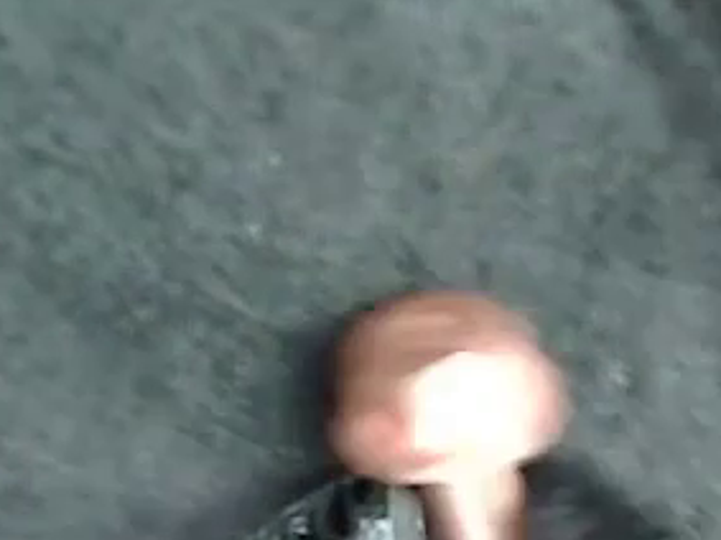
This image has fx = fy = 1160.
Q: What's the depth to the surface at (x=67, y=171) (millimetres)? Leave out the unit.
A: 106
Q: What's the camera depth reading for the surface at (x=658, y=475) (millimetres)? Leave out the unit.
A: 122
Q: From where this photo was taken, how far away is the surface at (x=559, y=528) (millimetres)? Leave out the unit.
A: 103
